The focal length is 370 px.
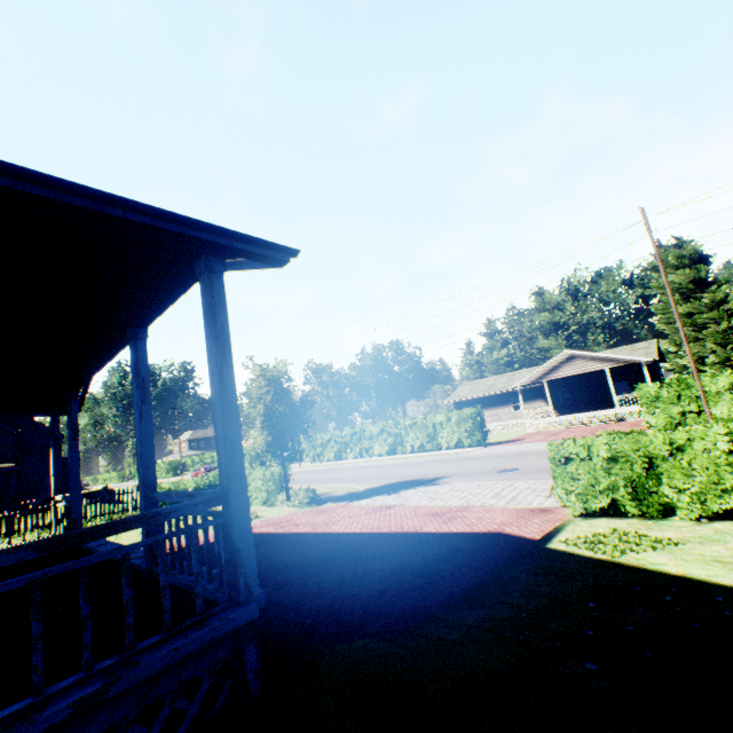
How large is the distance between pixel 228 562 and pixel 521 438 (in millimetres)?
30703

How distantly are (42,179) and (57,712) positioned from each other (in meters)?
3.43

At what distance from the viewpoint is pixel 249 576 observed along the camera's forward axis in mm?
3410

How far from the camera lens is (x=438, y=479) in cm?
1731

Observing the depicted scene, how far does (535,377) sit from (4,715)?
36989 mm

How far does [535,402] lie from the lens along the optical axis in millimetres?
39188

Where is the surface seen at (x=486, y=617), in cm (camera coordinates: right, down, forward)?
(149, 313, 457)

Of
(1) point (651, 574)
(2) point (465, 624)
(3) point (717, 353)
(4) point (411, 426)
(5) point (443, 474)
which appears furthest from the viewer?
(3) point (717, 353)

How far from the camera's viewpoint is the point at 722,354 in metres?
49.2

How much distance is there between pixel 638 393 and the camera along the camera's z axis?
2142cm

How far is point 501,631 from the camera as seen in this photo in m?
4.11

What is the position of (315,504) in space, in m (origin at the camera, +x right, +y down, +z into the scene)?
(-2.19, 5.92, 15.73)

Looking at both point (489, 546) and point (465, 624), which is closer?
point (465, 624)

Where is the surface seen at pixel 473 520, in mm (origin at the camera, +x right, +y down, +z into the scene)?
(2762, 3973, 9453)

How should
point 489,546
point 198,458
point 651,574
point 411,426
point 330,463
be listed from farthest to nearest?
1. point 198,458
2. point 330,463
3. point 411,426
4. point 489,546
5. point 651,574

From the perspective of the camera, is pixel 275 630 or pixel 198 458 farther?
pixel 198 458

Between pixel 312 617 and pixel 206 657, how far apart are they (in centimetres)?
194

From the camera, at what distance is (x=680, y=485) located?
24.3 feet

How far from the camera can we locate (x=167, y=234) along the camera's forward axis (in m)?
3.16

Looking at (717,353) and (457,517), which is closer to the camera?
(457,517)

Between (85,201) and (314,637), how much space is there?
482 cm

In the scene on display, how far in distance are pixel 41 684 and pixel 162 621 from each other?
3.82 feet

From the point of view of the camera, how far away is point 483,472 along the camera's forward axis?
17109 mm
